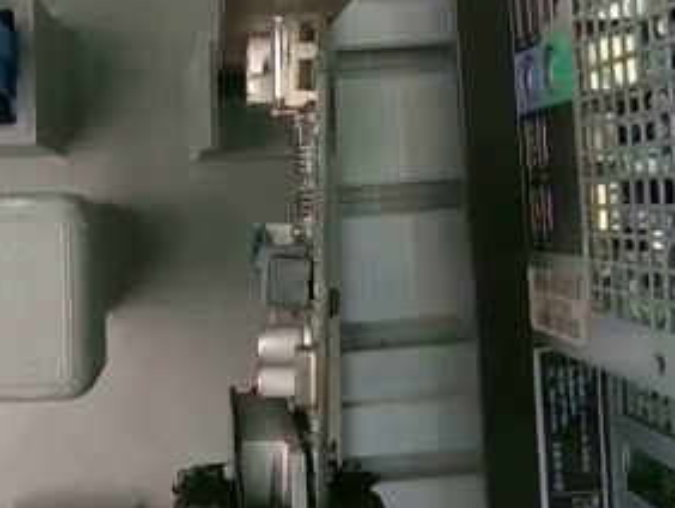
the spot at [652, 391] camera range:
0.203 m
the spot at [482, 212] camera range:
0.265 m
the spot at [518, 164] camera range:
0.265 m
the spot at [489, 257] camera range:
0.267 m
